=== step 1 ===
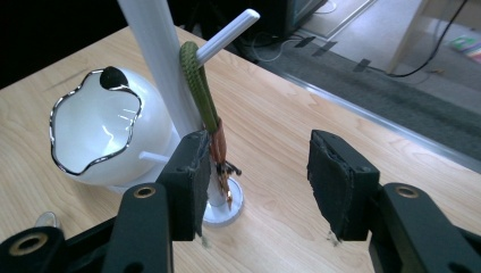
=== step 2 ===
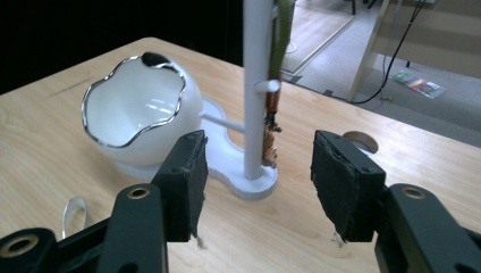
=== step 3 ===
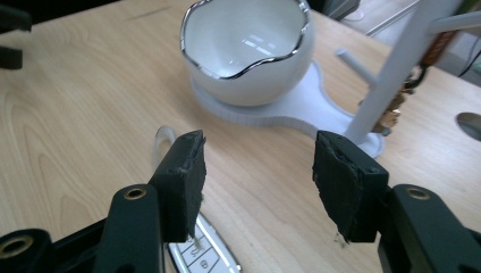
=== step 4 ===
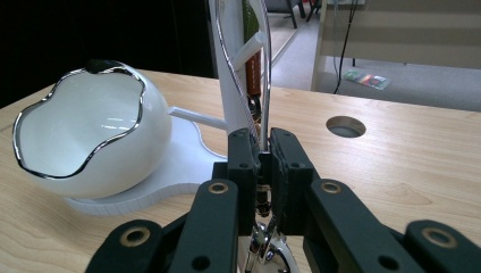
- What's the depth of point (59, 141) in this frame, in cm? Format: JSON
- {"answer_cm": 26}
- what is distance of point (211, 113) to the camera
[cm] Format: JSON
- {"answer_cm": 37}
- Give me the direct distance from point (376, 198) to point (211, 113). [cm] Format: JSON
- {"answer_cm": 24}
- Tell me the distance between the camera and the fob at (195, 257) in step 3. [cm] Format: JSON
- {"answer_cm": 18}
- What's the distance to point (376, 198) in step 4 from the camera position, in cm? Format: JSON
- {"answer_cm": 24}
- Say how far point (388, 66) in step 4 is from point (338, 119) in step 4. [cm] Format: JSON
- {"answer_cm": 206}
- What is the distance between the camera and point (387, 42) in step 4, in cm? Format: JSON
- {"answer_cm": 123}
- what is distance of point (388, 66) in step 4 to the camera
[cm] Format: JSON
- {"answer_cm": 202}
